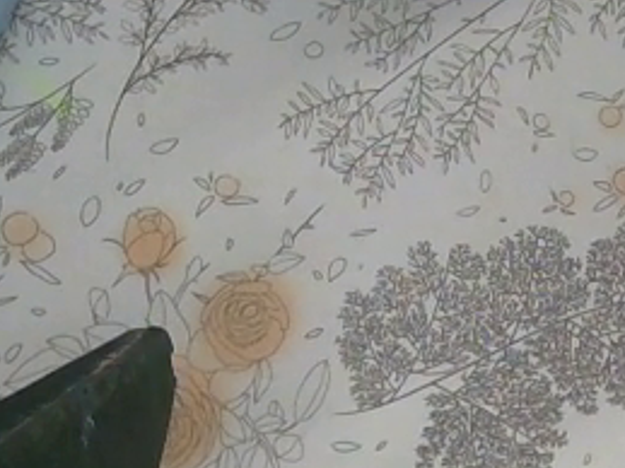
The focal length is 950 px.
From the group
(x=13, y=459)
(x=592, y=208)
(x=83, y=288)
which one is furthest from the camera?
(x=592, y=208)

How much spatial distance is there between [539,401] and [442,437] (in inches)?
1.39

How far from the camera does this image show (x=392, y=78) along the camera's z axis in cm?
32.3

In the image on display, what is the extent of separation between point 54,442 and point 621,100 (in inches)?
10.69

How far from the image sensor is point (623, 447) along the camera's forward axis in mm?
310

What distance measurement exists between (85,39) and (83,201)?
53mm

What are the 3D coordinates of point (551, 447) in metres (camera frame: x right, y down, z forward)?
(0.080, 0.071, 0.308)

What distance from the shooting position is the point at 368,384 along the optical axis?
1.002 feet

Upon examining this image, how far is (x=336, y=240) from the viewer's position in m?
0.312

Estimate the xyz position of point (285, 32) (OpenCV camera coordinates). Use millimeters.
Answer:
(-8, -67, 322)

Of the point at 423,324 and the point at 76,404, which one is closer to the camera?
the point at 76,404

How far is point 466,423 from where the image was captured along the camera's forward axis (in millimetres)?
307

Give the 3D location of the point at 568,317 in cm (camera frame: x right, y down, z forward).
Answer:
(8.7, 2.8, 31.6)

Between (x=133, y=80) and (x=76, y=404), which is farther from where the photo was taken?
(x=133, y=80)

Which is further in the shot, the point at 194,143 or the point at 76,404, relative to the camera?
the point at 194,143

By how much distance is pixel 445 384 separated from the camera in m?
0.308

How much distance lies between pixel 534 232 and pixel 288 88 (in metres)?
0.096

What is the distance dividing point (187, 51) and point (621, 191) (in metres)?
0.156

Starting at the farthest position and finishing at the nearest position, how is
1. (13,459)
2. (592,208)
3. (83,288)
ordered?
(592,208) > (83,288) > (13,459)

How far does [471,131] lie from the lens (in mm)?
323

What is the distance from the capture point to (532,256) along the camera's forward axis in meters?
0.318

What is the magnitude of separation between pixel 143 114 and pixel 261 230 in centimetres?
5.3

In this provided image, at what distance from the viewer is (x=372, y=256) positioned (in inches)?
12.31
